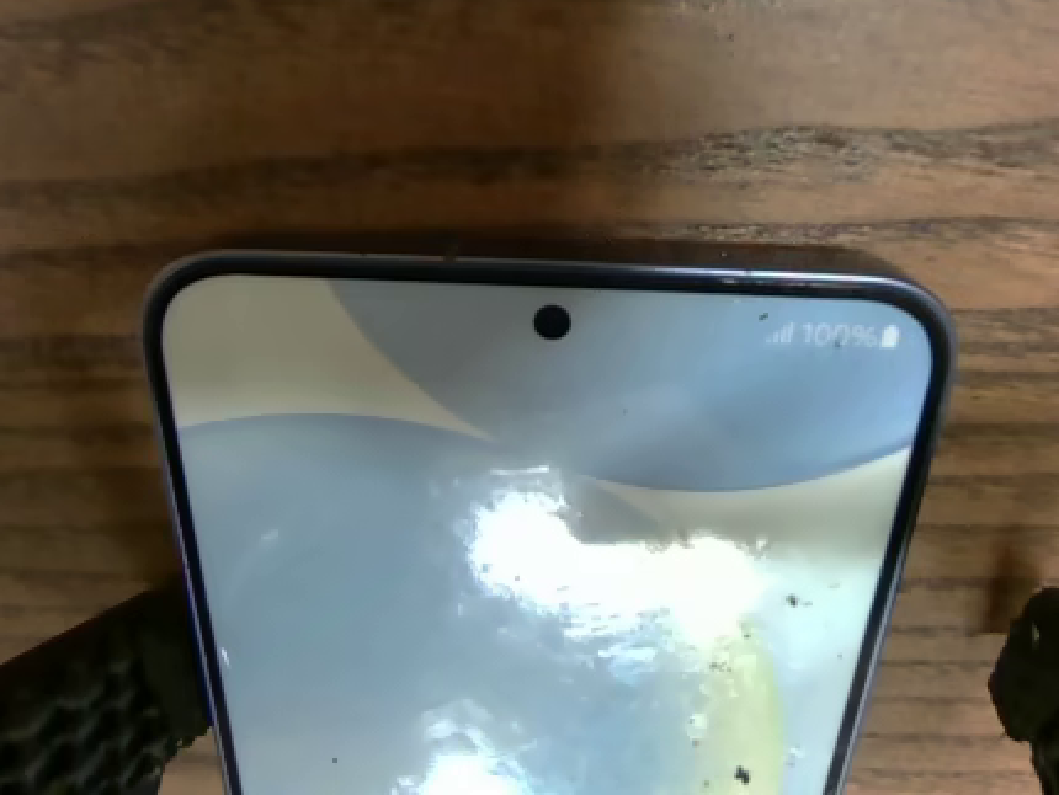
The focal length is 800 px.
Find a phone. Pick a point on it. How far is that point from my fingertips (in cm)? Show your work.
Where the fingertips would meet: pixel (570, 636), depth ≈ 9.5 cm
Phone: pixel (545, 476), depth ≈ 8.3 cm
Forward = object depth - fingertip depth = 8.3 - 9.5 = -1.2 cm
Right of the fingertips ≈ -0.2 cm
Down from the fingertips ≈ -2.1 cm
Distance = √(forward² + right² + down²) = √((-1.2)² + (-0.2)² + (-2.1)²) = 2.4 cm
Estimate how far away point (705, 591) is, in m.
0.089
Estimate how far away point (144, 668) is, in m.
0.084
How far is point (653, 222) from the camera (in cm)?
7.7
